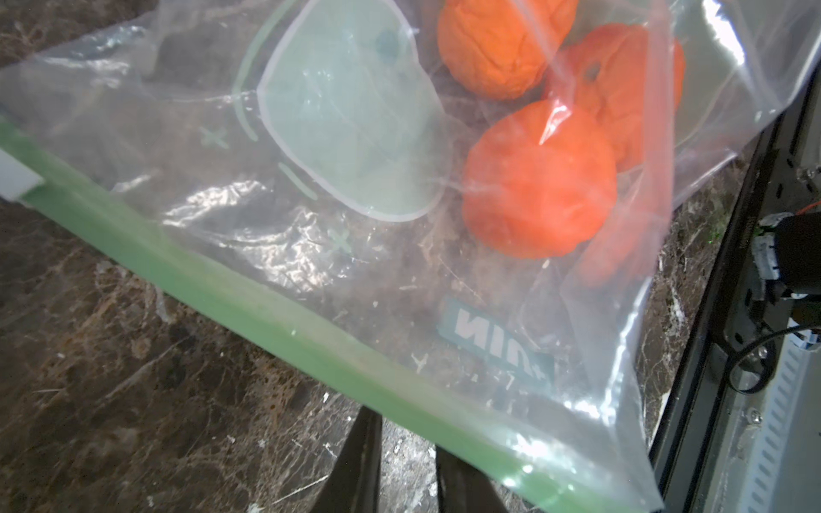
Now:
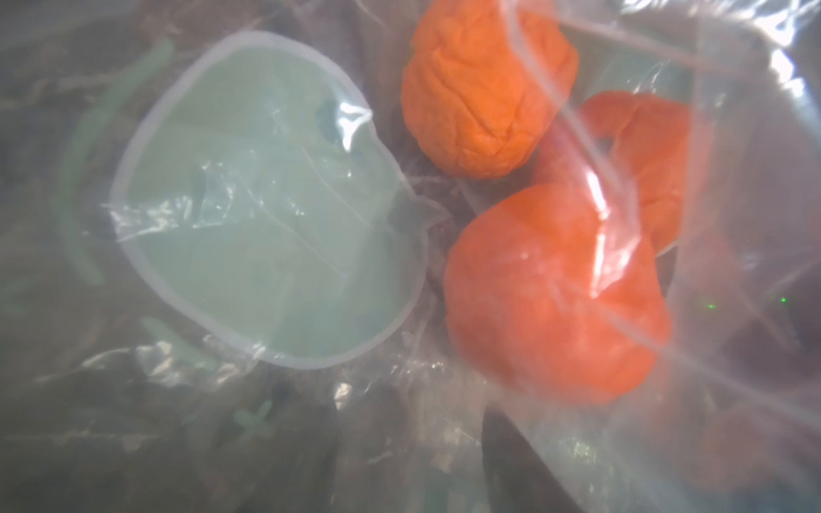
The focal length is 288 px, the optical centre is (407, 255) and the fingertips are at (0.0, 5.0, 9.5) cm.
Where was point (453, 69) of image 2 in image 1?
[470, 20]
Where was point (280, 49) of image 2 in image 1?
out of view
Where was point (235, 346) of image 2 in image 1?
[327, 190]
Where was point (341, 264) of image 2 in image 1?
[390, 155]
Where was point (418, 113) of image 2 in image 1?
[449, 52]
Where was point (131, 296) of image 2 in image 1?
[271, 150]
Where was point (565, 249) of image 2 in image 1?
[535, 129]
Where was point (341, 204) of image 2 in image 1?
[389, 113]
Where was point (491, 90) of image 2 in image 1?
[498, 35]
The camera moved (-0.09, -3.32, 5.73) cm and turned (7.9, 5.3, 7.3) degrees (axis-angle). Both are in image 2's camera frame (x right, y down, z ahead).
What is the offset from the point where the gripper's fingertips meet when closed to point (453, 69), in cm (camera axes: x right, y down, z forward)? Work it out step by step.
Same point in image 1: (470, 20)
Lens distortion: small, but non-square pixels can throw off triangulation
Depth by eye ≈ 10.9 cm
Right of the camera ≈ 1.8 cm
Down from the camera ≈ -6.6 cm
From the fingertips = (right, down, depth) − fingertips = (1.8, -6.6, 10.9) − (0.0, 5.0, 9.5) = (1.8, -11.6, 1.4) cm
Between the fingers? no
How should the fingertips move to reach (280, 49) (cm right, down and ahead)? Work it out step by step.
Same point in image 1: out of view, so can't triangulate
Depth by eye ≈ 13.5 cm
Right of the camera ≈ -6.0 cm
Down from the camera ≈ -9.1 cm
From the fingertips = (right, down, depth) − fingertips = (-6.0, -9.1, 13.5) − (0.0, 5.0, 9.5) = (-6.0, -14.1, 4.0) cm
Between the fingers? no
